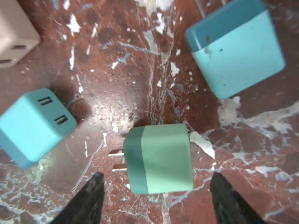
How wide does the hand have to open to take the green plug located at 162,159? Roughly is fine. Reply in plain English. The real width of the green plug located at 162,159 is roughly 45 mm.
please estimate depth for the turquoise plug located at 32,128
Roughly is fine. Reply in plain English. The distance between the lens and the turquoise plug located at 32,128 is 113 mm.
